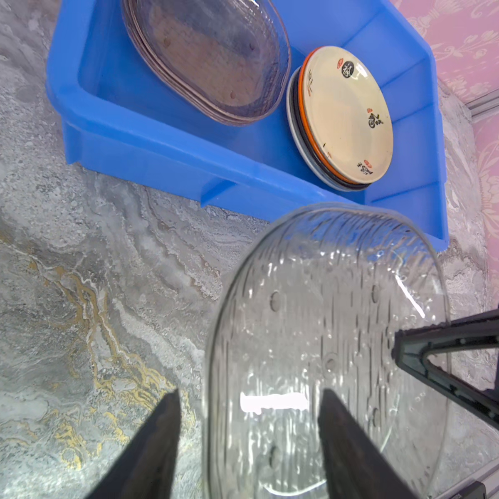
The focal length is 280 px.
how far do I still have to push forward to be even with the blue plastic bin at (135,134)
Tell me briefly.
Close to 0.081 meters.
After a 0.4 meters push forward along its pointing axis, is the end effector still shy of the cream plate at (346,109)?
No.
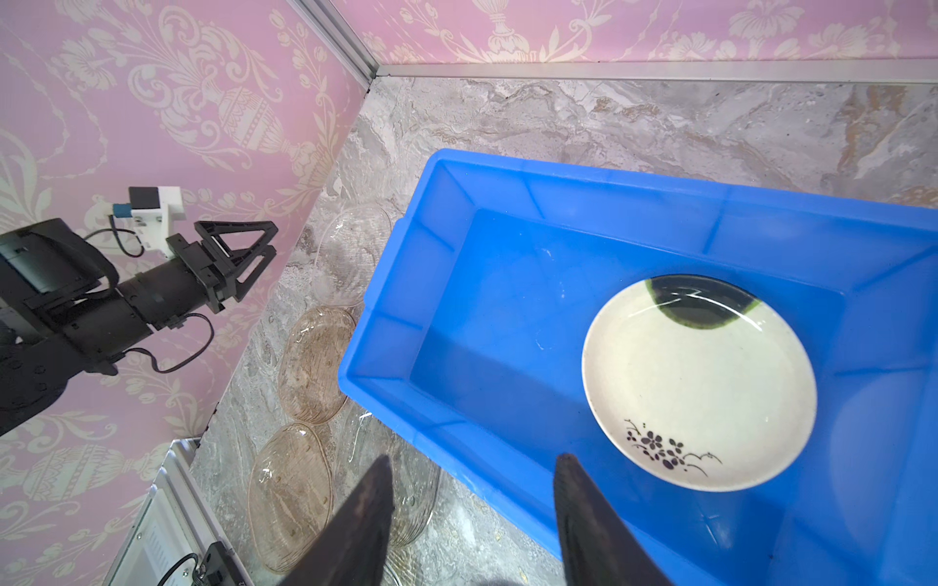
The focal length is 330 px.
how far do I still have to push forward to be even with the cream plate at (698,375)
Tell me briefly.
Close to 0.145 meters.
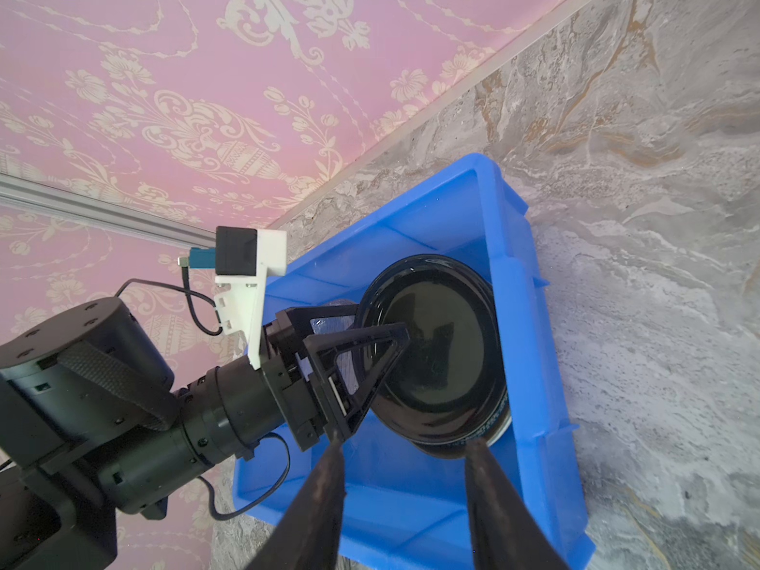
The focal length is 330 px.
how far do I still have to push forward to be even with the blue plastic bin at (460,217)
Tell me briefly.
Close to 0.210 meters.
